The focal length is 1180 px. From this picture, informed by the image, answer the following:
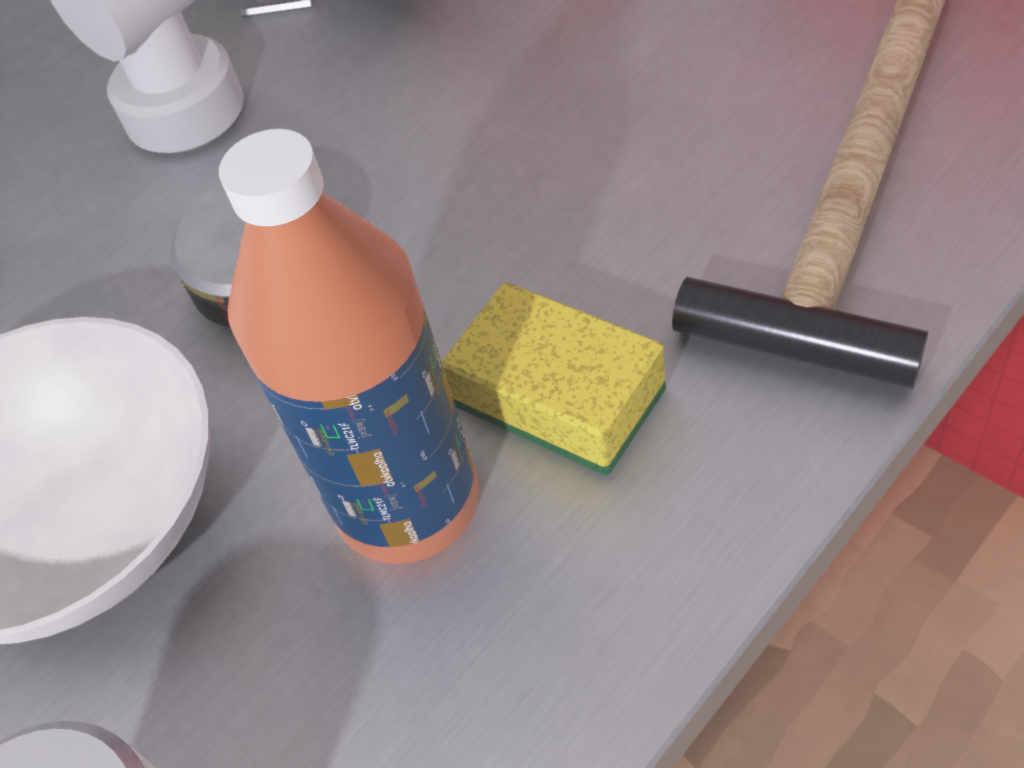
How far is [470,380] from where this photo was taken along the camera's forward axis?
52.6 cm

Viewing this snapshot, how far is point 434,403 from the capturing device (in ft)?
1.481

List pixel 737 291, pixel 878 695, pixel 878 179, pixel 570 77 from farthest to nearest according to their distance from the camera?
pixel 878 695, pixel 570 77, pixel 878 179, pixel 737 291

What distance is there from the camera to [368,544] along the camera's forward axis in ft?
1.648

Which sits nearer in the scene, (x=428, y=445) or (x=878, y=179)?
(x=428, y=445)

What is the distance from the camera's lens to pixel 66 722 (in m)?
0.373

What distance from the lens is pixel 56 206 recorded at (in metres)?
0.684

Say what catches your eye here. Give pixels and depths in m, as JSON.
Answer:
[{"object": "sponge", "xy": [556, 376], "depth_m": 0.517}, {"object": "hammer", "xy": [832, 240], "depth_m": 0.551}]

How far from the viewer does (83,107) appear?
73.5 centimetres

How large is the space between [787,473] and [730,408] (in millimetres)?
42

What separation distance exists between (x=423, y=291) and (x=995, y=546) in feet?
2.990

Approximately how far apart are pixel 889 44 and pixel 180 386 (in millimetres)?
405

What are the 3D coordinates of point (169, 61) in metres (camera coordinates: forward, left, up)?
(0.663, 0.192, 0.180)

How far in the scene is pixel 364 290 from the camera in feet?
1.297

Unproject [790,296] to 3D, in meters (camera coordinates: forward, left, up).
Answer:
(0.538, -0.126, 0.040)

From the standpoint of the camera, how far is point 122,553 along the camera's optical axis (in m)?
0.531

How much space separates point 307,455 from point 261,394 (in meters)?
0.134

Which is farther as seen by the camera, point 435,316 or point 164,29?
point 164,29
